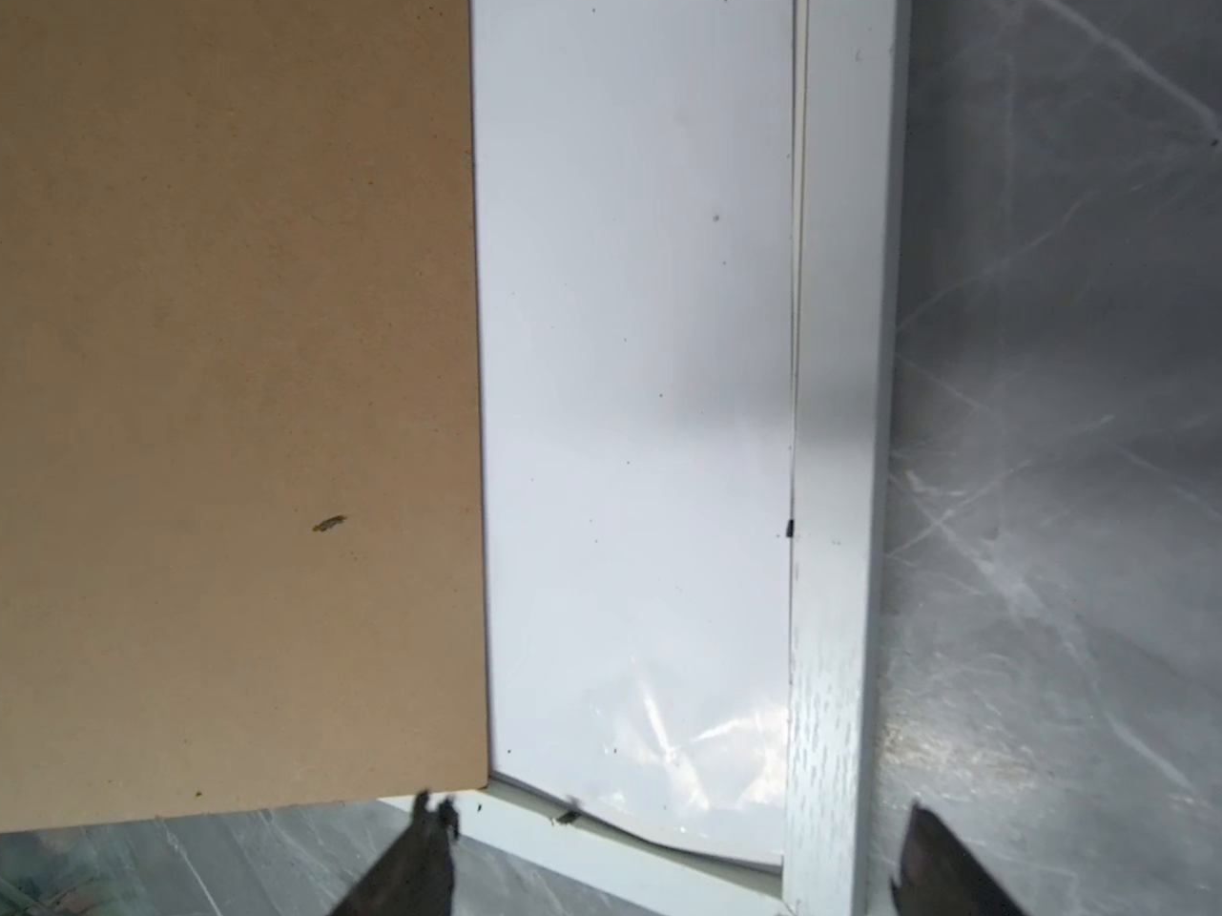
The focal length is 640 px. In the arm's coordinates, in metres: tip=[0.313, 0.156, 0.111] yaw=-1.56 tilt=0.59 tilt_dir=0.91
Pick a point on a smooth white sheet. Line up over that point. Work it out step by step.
Smooth white sheet: at (633, 322)
Spot straight below the gripper: (805, 655)
Gap right in the image ≈ -0.055 m
Gap up in the image ≈ 0.083 m
Image right, in the arm's axes = (cos(yaw), sin(yaw)) = (cos(-1.56), sin(-1.56)) = (0.011, -1.000)
Image up, in the arm's axes = (-sin(yaw), cos(yaw)) = (1.000, 0.011)
Move = gap right × image right + gap up × image up = -0.055 × (0.011, -1.000) + 0.083 × (1.000, 0.011) = (0.082, 0.056) m
New position = tip + move = (0.313, 0.156) + (0.082, 0.056) = (0.395, 0.212) m
Distance to move = √(0.082² + 0.056²) = 0.099 m
Already lined up (within 0.02 m)? 0.099 ≥ 0.02, so no
